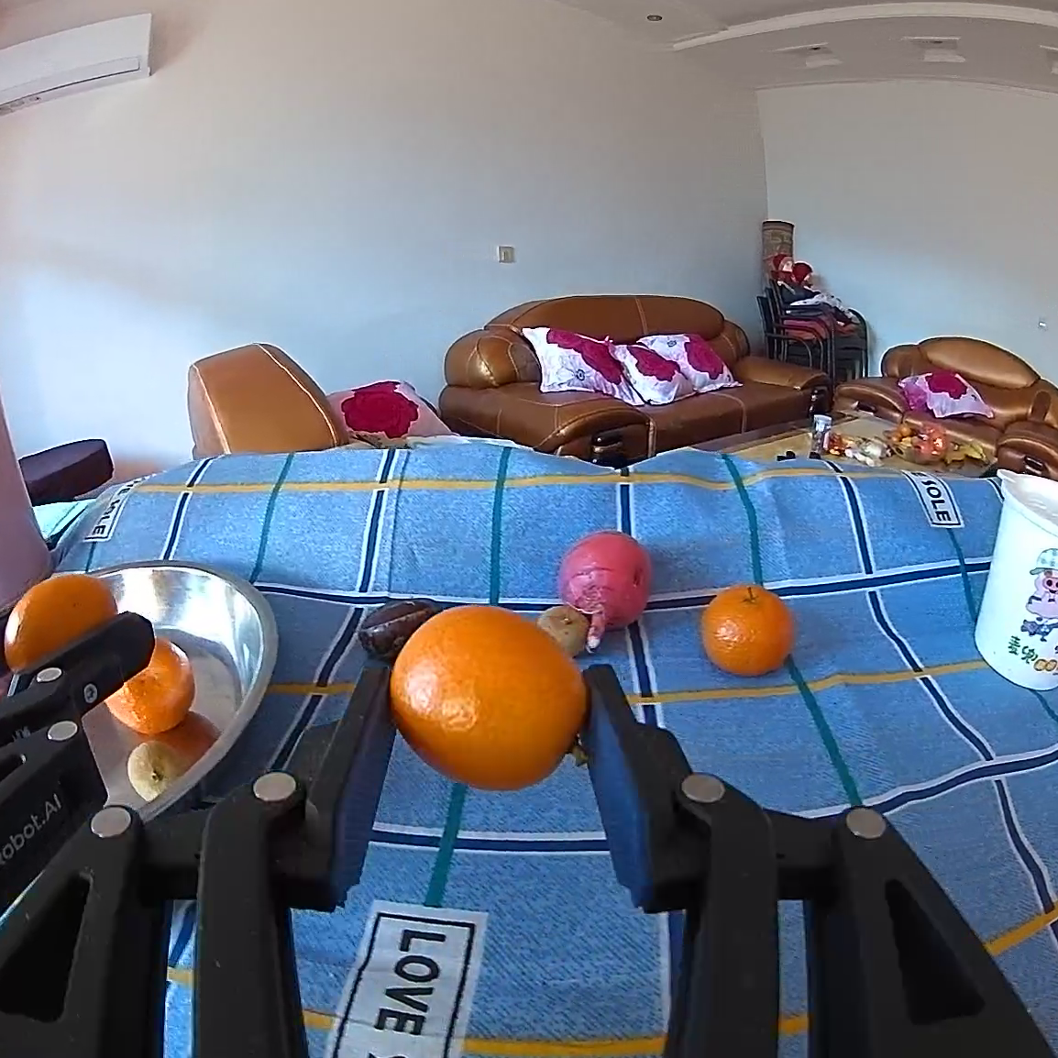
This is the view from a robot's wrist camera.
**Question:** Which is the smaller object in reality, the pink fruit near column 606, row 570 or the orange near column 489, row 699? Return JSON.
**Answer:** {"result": "orange"}

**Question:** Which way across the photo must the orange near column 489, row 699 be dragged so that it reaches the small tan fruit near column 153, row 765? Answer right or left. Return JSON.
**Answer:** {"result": "left"}

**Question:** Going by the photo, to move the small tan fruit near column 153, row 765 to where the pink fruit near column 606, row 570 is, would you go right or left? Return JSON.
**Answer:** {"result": "right"}

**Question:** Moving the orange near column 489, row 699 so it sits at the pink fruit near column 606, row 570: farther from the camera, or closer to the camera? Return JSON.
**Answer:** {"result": "farther"}

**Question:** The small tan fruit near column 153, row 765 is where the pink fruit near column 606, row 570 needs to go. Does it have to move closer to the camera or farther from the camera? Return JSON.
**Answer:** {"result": "closer"}

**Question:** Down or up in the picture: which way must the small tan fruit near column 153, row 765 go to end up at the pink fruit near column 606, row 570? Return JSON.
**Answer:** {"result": "up"}

